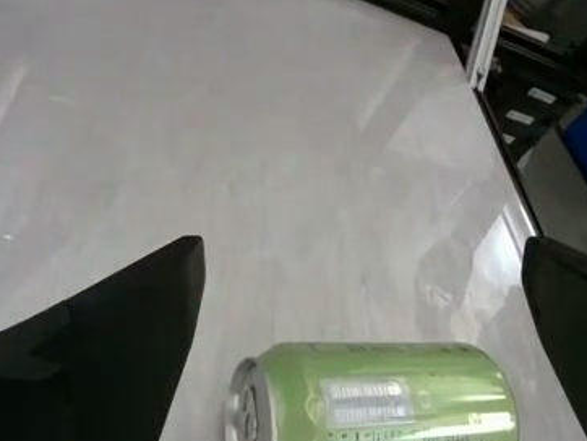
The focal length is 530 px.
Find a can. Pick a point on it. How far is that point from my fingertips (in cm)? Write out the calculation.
Where the fingertips would meet: pixel (361, 258), depth ~ 11.0 cm
Can: pixel (325, 396), depth ~ 19.2 cm
Forward = object depth - fingertip depth = 19.2 - 11.0 = 8.2 cm
Right of the fingertips ~ -0.5 cm
Down from the fingertips ~ 6.5 cm
Total distance = sqrt(forward**2 + right**2 + down**2) = sqrt(8.2**2 + (-0.5)**2 + 6.5**2) = 10.5 cm
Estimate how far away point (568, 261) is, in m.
0.09
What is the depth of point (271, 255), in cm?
31.6
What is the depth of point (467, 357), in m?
0.24
